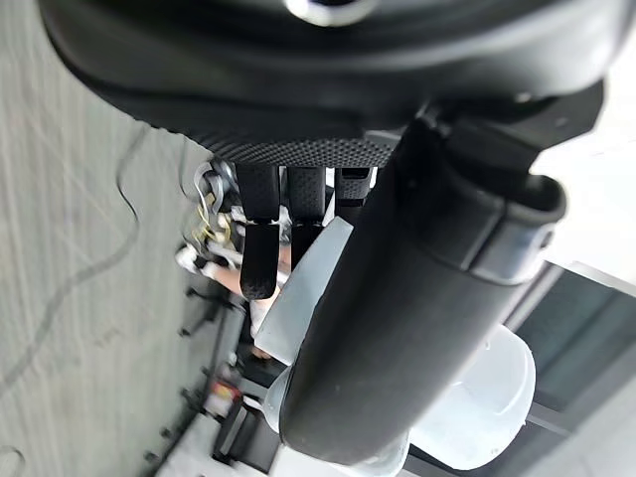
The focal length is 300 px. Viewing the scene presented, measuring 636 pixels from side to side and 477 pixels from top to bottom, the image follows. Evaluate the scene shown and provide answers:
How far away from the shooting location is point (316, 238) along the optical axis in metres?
0.131

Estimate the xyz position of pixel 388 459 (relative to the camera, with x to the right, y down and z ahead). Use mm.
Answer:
(21, 77, 110)

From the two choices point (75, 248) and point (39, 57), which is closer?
point (39, 57)

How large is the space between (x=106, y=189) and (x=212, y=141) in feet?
3.892

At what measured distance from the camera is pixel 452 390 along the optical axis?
0.478 feet

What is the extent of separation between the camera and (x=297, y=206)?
5.61 inches

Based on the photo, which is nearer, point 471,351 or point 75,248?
point 471,351

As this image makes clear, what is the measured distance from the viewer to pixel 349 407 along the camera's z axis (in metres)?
0.063

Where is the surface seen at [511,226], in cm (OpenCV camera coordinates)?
(2.5, -0.4, 4.2)

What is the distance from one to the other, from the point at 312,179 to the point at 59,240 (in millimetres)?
1137

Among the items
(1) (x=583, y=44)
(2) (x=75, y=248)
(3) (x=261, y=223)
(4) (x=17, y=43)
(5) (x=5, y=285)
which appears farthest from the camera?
(2) (x=75, y=248)

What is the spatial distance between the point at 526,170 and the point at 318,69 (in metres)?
0.035

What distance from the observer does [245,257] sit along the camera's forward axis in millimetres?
143

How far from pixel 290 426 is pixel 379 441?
2.2 cm

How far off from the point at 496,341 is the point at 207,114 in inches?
6.28

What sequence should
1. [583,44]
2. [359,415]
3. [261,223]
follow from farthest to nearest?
[261,223] > [359,415] > [583,44]

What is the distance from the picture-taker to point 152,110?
5.0cm

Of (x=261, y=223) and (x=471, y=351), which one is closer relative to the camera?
(x=471, y=351)

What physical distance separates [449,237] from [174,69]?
4.6cm

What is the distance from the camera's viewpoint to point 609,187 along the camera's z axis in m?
0.867

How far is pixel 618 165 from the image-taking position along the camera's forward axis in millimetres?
815

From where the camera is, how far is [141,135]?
1.050 metres

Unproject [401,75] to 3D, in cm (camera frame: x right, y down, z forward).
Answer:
(0.9, -2.4, 4.0)
